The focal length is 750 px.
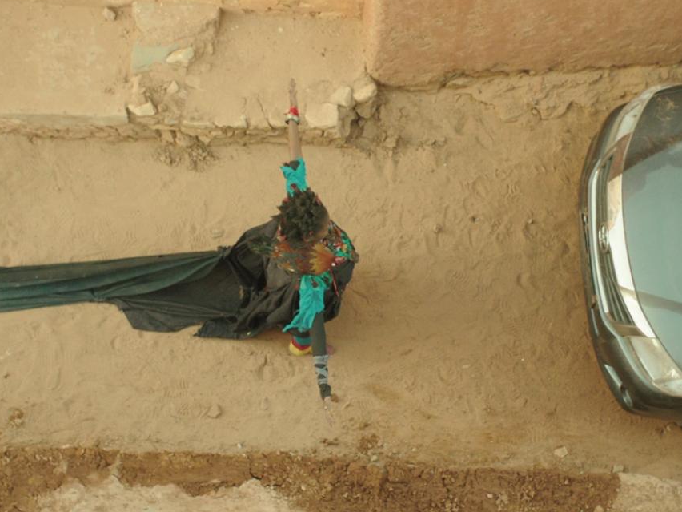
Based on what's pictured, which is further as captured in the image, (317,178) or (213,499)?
(317,178)

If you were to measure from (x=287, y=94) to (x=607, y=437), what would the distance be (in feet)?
10.0

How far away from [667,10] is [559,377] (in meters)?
2.46

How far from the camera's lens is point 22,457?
4.44 metres

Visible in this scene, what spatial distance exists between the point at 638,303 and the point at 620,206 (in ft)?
1.80

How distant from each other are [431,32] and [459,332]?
195 centimetres

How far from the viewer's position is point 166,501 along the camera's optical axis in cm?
432

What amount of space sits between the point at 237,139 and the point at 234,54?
575mm

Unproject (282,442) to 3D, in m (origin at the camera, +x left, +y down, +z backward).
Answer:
(0.35, 1.12, -4.49)

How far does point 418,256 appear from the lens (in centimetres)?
504

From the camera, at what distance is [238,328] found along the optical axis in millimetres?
4593

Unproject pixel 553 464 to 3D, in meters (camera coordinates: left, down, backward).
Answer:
(-1.29, 1.26, -4.44)

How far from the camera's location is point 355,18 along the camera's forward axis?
208 inches

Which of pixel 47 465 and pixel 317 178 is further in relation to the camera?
pixel 317 178

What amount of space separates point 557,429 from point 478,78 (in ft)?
8.16

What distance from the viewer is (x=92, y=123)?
511 centimetres

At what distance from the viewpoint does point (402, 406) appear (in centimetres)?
460

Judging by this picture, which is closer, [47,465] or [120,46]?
[47,465]

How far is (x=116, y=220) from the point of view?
5103mm

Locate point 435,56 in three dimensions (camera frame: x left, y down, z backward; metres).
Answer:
(-0.64, -1.35, -5.03)

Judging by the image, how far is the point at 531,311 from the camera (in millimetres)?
4894
